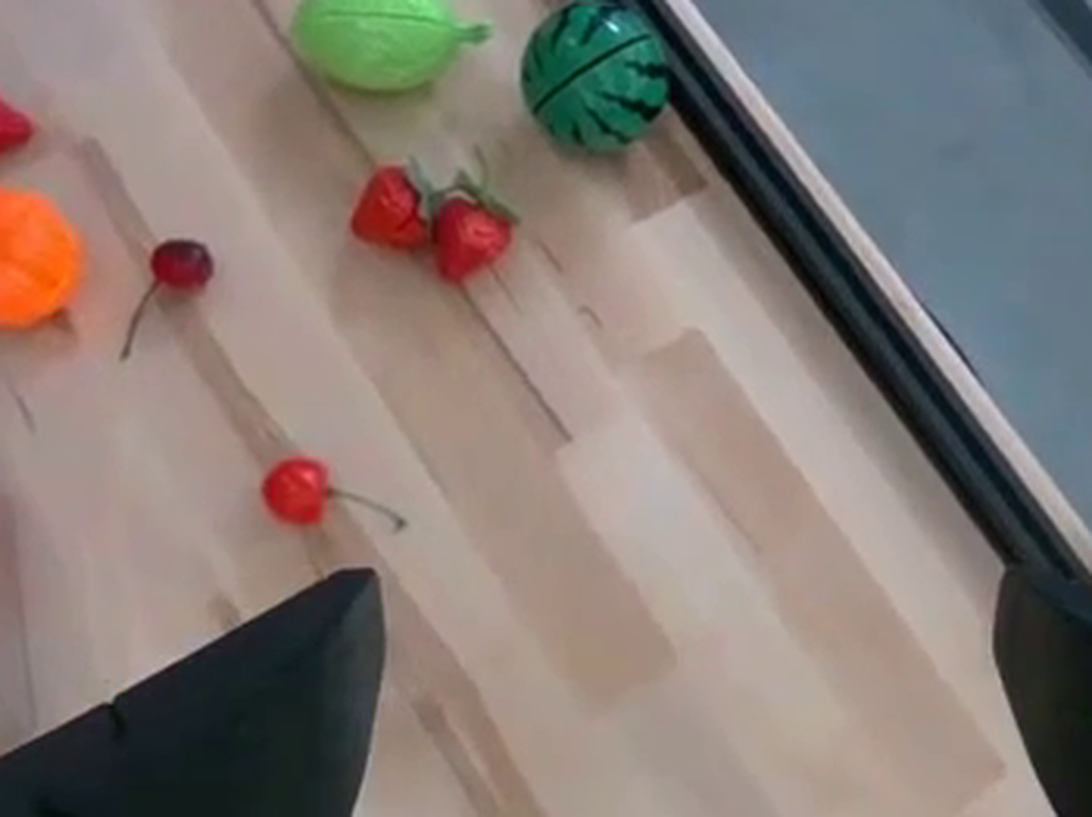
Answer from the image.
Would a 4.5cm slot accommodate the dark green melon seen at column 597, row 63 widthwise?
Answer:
no
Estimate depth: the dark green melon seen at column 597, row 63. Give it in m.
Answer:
approximately 0.41m
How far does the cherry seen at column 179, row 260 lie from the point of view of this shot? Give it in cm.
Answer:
approximately 40cm
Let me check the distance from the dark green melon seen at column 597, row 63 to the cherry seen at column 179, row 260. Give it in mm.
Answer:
approximately 183mm
